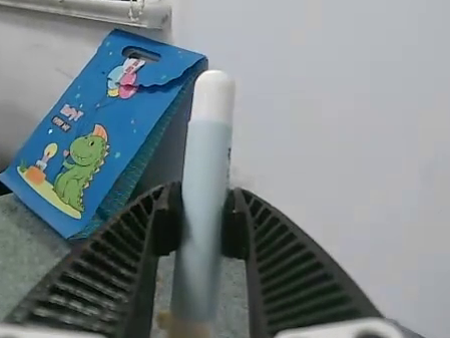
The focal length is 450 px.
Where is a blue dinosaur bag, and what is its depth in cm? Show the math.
Location: (77, 170)
Edge pixels: (41, 216), (173, 46)
Span in pixels = sqrt((173 - 41)**2 + (216 - 46)**2) = 215 px
Actual span ~ 26.3 cm
Depth = focal length * actual span / span in pixels = 450 * 26.3 / 215 = 55.0 cm
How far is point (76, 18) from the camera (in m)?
0.74
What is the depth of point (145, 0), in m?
0.62
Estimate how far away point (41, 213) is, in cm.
53.6
